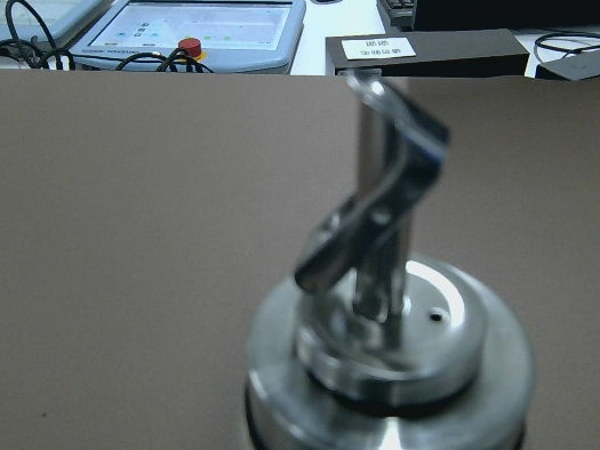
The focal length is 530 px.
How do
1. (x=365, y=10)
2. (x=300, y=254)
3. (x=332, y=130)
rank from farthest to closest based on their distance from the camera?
1. (x=365, y=10)
2. (x=332, y=130)
3. (x=300, y=254)

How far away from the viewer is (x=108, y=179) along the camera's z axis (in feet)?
1.287

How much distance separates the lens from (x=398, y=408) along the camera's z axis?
158 millimetres

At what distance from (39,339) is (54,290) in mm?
35

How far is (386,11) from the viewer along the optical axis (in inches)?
31.32

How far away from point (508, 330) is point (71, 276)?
254mm

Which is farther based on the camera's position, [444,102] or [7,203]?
[444,102]

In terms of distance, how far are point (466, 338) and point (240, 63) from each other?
0.571 meters

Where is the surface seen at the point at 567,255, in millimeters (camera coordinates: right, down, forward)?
(167, 19, 323)

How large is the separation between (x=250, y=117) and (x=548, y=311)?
0.276 meters

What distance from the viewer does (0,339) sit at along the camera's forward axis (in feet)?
0.967

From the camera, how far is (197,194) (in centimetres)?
37.7

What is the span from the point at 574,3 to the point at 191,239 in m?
0.417

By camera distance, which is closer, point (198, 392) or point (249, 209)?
point (198, 392)

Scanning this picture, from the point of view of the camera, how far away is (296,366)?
17.5 centimetres

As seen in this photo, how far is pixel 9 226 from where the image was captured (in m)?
0.360

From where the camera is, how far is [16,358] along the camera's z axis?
11.25 inches

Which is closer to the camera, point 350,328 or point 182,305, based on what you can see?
point 350,328

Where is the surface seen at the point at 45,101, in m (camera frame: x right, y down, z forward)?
(-0.226, -0.110, 0.476)

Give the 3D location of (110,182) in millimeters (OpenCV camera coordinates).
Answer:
(-138, -31, 390)

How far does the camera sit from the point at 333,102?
46.0 centimetres

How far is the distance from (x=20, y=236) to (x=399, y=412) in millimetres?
292

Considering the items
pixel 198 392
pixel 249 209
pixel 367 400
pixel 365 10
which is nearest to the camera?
pixel 367 400
